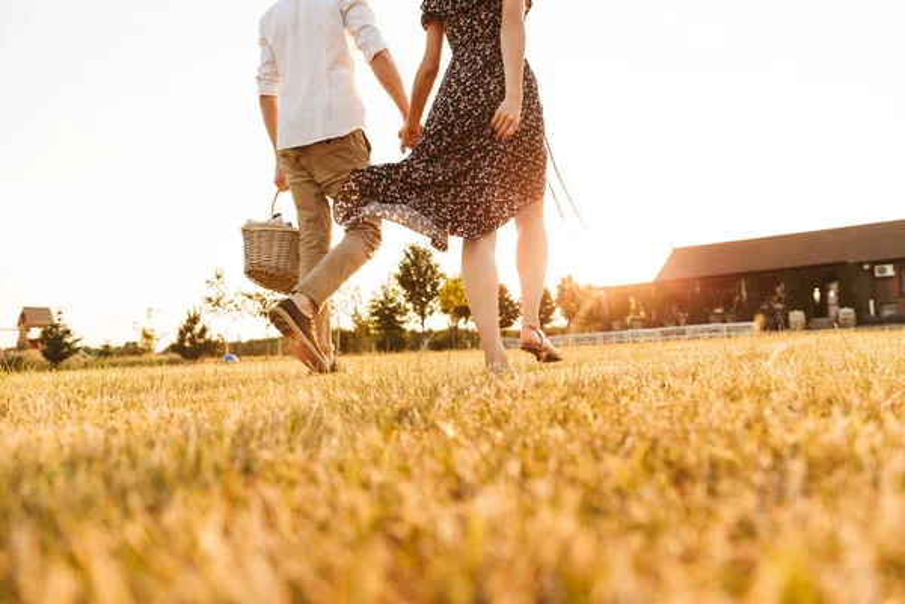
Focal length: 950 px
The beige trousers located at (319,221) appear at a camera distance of 412 cm.
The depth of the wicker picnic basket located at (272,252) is 416 cm.
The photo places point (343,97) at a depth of 400 cm.
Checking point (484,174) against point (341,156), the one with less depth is point (484,174).
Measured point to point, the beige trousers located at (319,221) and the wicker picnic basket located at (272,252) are 25 cm apart.
